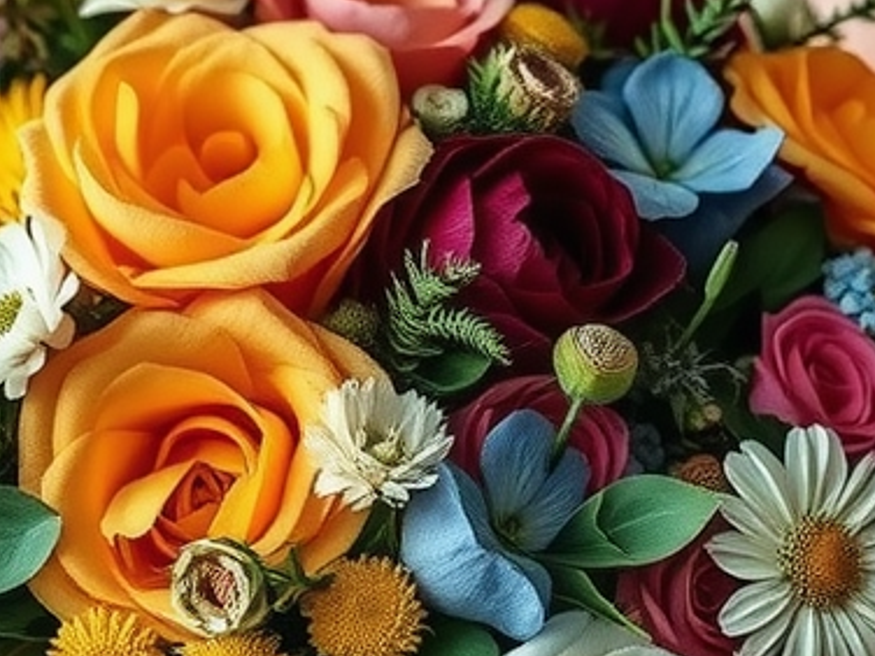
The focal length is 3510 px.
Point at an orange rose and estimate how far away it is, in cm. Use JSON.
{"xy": [222, 157], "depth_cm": 66.6}
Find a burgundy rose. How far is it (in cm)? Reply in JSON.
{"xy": [527, 238], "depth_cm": 65.0}
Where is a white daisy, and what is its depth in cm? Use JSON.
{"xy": [820, 564], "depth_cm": 65.1}
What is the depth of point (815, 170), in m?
0.69
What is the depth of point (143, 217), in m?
0.64
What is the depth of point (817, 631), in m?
0.65
